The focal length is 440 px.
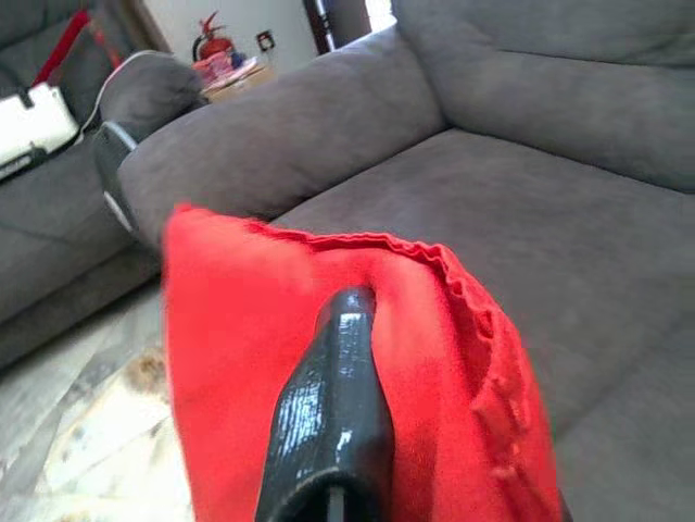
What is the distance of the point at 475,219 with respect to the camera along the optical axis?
0.52 metres

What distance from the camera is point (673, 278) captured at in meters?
0.41

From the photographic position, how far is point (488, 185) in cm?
58.1

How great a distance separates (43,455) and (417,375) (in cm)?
126.2

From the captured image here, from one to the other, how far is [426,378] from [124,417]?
3.891ft

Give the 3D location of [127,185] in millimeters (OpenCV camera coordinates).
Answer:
(-327, -105, 650)

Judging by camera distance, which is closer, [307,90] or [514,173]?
[514,173]

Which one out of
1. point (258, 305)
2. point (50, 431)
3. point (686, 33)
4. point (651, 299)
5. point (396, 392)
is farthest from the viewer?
point (50, 431)

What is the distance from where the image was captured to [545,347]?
0.38 m

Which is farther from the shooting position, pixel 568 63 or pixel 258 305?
pixel 568 63

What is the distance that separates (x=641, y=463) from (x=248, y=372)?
0.31m

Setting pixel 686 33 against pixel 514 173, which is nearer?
pixel 686 33

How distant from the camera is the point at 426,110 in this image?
815mm

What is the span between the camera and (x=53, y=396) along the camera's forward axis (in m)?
1.14

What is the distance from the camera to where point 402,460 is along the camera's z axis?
6.2 centimetres

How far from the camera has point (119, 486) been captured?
0.92 meters

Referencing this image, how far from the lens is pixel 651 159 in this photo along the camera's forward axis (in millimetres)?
516

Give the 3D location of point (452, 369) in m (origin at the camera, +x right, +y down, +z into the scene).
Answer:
(0.016, 0.017, 0.067)

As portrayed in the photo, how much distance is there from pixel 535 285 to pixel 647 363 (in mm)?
112

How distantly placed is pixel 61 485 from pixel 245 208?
30.76 inches

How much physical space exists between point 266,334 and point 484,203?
0.48 m

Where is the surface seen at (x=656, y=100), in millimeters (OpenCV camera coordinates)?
(355, -178, 499)

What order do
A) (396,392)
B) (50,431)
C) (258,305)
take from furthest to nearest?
(50,431)
(258,305)
(396,392)
